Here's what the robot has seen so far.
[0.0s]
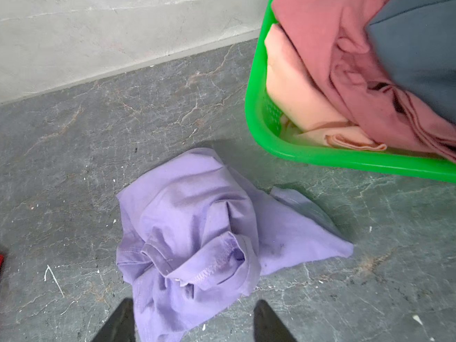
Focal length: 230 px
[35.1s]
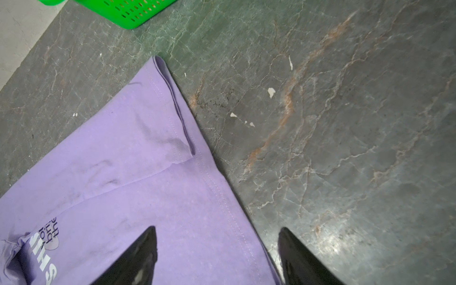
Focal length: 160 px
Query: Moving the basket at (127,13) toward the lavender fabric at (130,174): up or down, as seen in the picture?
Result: Down
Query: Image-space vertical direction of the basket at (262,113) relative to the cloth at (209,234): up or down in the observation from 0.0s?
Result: Up
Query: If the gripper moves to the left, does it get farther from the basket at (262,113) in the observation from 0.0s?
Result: Yes
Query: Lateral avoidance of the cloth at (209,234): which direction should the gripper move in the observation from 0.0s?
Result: Left
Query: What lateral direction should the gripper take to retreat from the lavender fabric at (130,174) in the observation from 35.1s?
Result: Right
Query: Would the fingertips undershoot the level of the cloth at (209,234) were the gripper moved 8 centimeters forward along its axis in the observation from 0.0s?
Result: Yes
